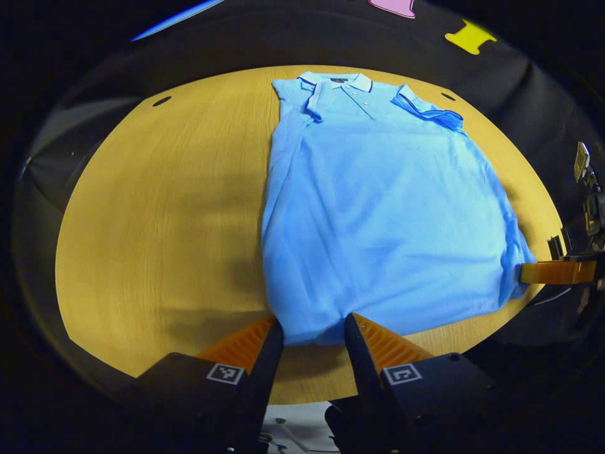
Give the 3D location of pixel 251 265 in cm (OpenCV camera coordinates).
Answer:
(-4.2, 3.4, 15.8)

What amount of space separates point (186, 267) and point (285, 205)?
0.11 metres

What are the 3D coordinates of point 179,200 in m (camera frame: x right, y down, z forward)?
(-0.132, -0.033, 0.187)

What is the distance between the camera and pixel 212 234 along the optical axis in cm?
17.0

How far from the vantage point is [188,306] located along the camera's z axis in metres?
0.14

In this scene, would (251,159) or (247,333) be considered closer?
(247,333)

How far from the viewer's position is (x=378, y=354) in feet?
0.26

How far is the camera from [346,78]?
0.35 metres

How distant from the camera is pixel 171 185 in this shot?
197 mm

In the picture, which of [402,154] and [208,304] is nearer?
[208,304]

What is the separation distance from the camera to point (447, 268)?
5.88 inches

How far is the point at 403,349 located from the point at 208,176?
0.789 feet

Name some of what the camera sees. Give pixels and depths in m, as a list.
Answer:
- light blue polo shirt [378, 202]: 0.181 m
- round wooden table [165, 220]: 0.176 m

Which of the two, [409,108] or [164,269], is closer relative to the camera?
[164,269]

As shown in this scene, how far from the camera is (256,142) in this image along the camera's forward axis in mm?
225

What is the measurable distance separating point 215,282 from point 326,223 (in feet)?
0.36

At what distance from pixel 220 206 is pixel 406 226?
0.571 ft

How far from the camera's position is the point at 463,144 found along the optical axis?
9.45 inches
